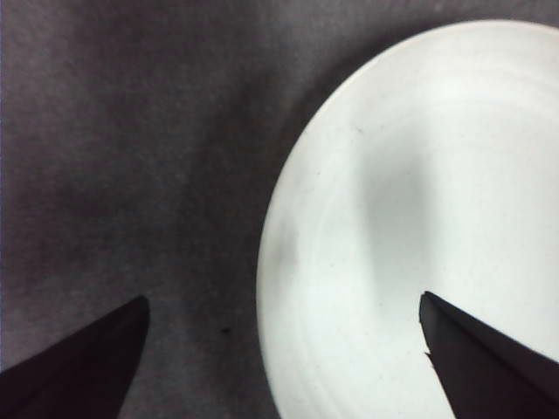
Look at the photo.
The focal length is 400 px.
| pixel (507,322) camera range (m) | 0.178 |
| pixel (445,58) camera distance (m) | 0.156 |
| more remote of pixel (112,394) and pixel (333,103) | pixel (333,103) |
| distance from camera to pixel (256,319) (m) | 0.165 |
| which farther pixel (15,390) vs pixel (58,72) | pixel (58,72) |
| Euclidean distance pixel (112,394) to pixel (58,72) (m) | 0.125 |
